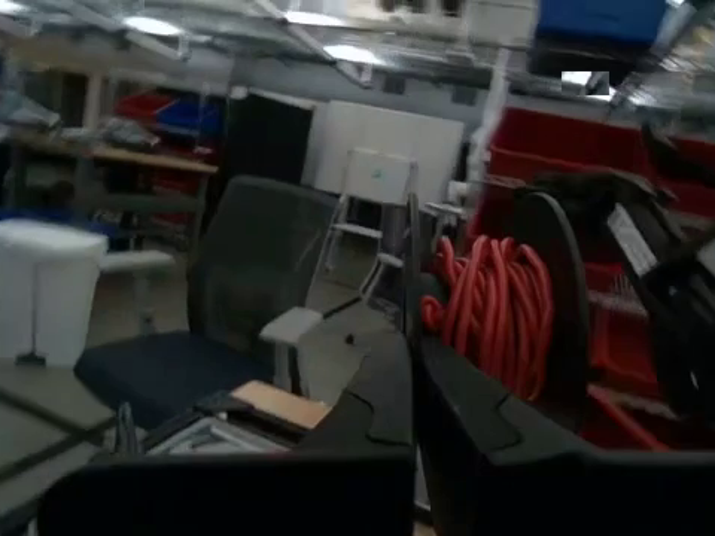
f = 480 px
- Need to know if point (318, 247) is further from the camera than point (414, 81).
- no
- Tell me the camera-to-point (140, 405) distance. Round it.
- 1.2m
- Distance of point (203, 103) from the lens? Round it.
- 4.5m
